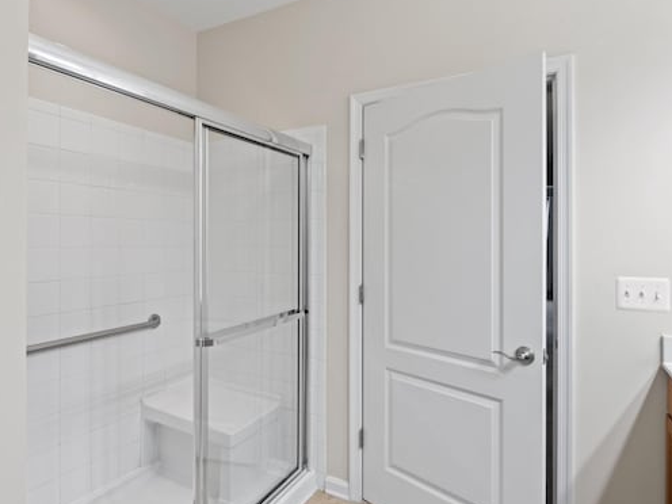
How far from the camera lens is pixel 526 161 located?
165cm

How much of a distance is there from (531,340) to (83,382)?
2002 millimetres

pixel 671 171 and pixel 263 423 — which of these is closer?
pixel 671 171

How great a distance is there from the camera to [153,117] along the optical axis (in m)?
2.35

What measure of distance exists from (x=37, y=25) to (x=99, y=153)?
588 millimetres

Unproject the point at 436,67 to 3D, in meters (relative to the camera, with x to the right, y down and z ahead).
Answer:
(0.46, -0.84, 1.98)

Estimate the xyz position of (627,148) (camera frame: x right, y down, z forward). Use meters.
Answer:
(1.08, -0.39, 1.67)

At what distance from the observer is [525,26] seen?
181cm

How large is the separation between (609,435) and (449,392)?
0.59m

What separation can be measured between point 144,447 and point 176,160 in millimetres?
1618

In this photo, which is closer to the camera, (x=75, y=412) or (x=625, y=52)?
(x=625, y=52)

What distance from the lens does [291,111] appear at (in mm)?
2344

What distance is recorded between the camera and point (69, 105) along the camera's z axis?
193 cm

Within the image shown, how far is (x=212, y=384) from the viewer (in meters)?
1.64

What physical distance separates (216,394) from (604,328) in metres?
1.52

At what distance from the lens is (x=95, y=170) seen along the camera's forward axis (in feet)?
6.68

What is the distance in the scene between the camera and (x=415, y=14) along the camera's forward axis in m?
2.02

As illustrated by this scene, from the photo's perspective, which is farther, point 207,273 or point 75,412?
point 75,412

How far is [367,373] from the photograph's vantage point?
6.99 ft

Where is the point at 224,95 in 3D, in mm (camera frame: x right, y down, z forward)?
(-687, -957, 2579)

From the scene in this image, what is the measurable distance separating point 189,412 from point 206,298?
864mm
